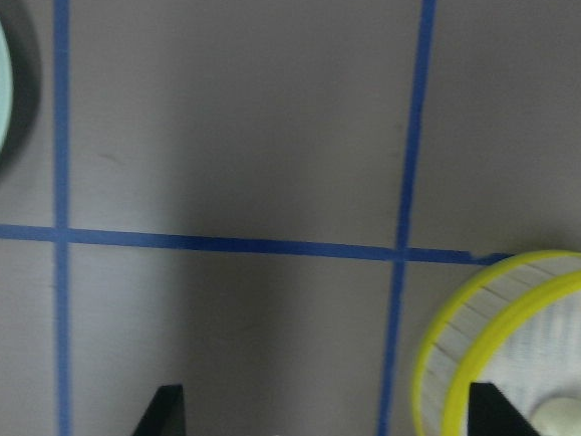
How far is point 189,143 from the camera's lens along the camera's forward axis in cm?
32.0

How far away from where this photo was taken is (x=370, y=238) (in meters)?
0.343

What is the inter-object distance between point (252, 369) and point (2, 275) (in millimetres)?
189

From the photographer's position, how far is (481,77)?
0.335 metres

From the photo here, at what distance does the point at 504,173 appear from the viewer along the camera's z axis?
34.6 centimetres

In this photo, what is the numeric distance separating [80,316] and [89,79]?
0.540 ft

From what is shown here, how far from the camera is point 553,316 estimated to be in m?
0.336

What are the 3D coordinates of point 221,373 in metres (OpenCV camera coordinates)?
(-0.052, 0.116, 0.346)

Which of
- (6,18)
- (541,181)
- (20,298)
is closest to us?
(6,18)

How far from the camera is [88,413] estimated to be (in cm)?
34.1

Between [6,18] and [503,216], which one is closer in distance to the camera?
[6,18]

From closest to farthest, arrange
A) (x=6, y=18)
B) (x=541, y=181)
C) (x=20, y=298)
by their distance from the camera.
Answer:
(x=6, y=18), (x=20, y=298), (x=541, y=181)

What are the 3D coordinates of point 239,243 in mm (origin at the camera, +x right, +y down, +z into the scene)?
(-37, 18, 334)

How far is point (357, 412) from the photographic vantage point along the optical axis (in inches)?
14.22

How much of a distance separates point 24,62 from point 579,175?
15.80 inches

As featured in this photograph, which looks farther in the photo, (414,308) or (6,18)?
(414,308)

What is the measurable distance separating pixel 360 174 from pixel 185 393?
20.8 cm

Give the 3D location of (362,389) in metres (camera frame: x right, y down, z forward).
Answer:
(0.056, 0.133, 0.359)

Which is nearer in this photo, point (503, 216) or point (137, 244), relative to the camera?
point (137, 244)

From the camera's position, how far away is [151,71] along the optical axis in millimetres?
311

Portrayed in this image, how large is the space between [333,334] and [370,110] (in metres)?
0.167

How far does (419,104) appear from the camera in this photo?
13.10 inches

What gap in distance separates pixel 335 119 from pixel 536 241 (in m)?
0.182
